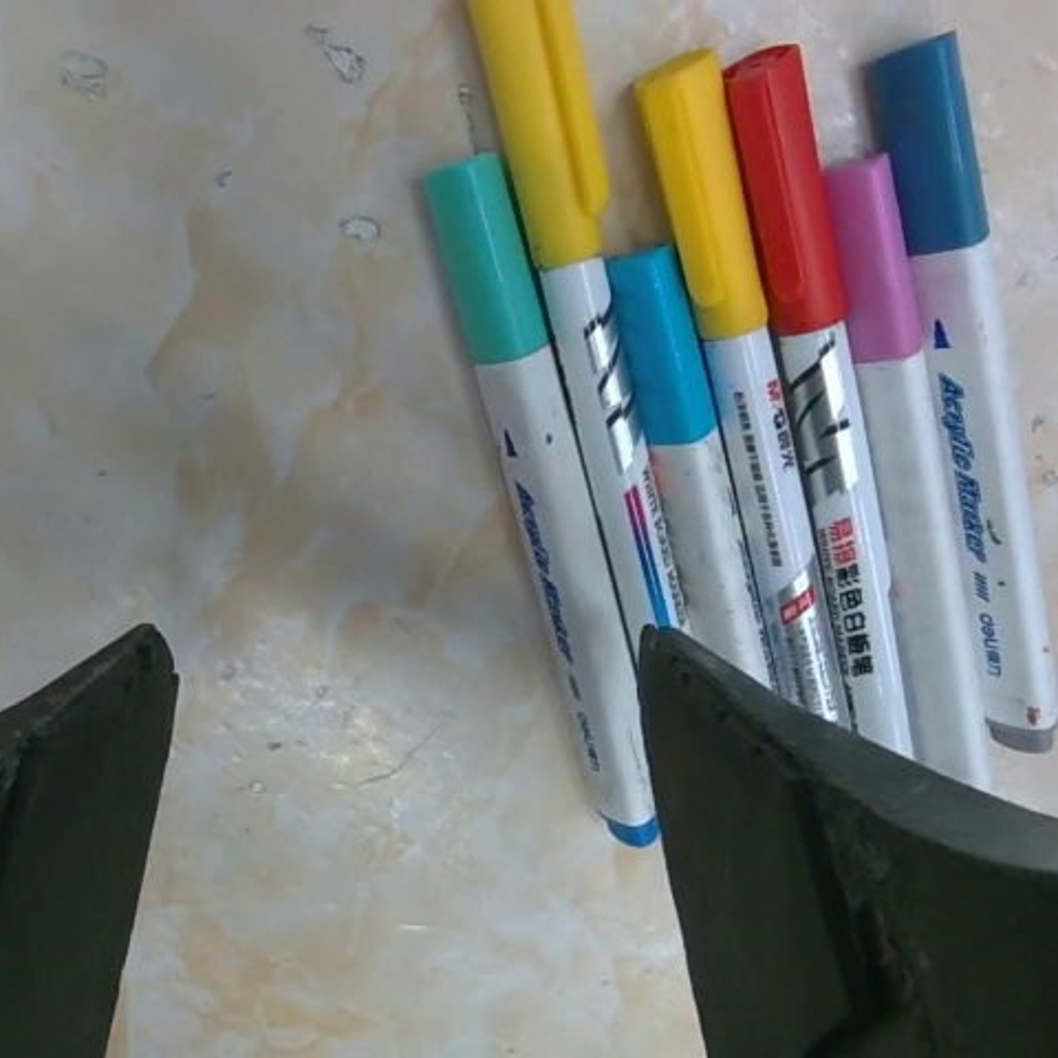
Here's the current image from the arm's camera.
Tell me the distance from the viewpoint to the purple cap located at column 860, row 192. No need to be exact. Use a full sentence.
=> In this image, the depth of the purple cap located at column 860, row 192 is roughly 14 centimetres.
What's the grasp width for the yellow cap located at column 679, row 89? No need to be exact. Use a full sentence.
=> The span of the yellow cap located at column 679, row 89 from edge to edge is 1 centimetre.
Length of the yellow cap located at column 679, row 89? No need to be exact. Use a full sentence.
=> The longest visible dimension of the yellow cap located at column 679, row 89 is 4 centimetres.
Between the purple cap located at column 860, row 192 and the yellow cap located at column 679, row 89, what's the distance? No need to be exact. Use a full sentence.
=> The yellow cap located at column 679, row 89 lies at a distance from the purple cap located at column 860, row 192 of about 3 centimetres.
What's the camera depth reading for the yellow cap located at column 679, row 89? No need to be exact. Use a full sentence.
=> Relative to the camera, the yellow cap located at column 679, row 89 sits at a depth of 13 centimetres.
